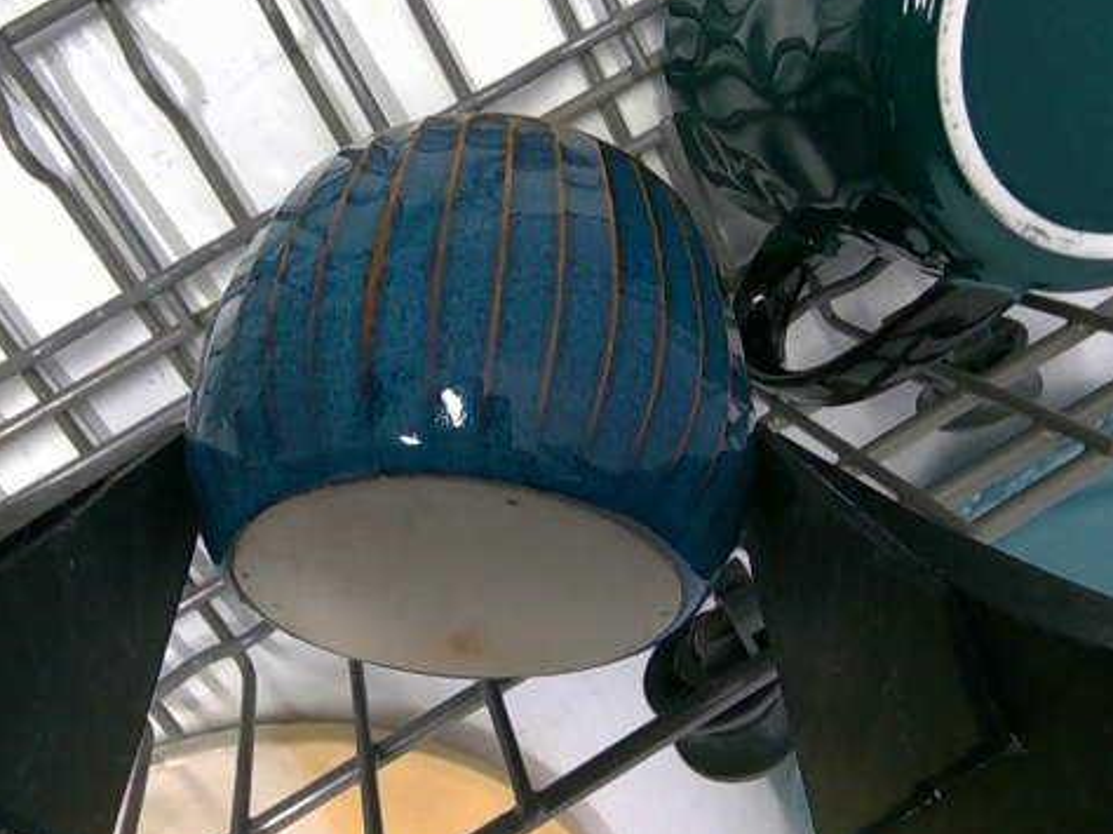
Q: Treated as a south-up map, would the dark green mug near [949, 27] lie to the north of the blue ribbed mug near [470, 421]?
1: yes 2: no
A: 2
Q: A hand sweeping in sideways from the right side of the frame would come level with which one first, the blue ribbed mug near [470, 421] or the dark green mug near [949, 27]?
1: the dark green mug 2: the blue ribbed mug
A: 1
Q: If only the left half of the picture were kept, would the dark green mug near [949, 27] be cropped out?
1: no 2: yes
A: 2
